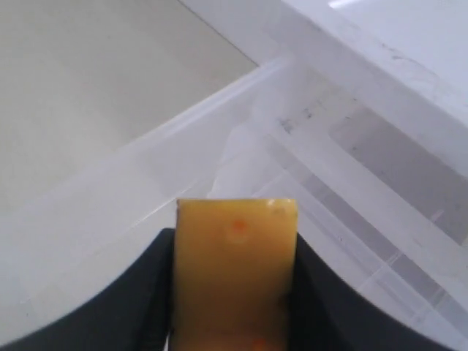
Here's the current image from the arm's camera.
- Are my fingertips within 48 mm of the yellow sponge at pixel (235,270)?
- yes
